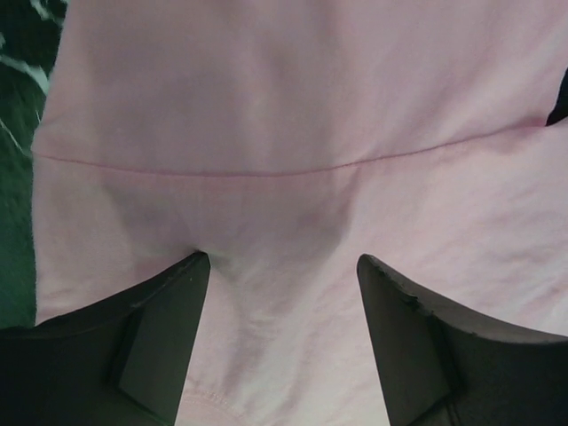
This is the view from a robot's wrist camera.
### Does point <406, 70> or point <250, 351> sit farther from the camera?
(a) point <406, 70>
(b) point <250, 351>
b

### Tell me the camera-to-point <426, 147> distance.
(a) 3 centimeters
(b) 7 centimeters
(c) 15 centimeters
c

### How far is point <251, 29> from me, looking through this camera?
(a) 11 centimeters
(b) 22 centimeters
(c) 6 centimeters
a

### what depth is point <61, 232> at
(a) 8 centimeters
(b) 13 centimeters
b

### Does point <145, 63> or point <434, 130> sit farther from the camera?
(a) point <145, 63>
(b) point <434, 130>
b

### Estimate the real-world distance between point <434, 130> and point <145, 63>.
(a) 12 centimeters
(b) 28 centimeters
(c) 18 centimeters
a

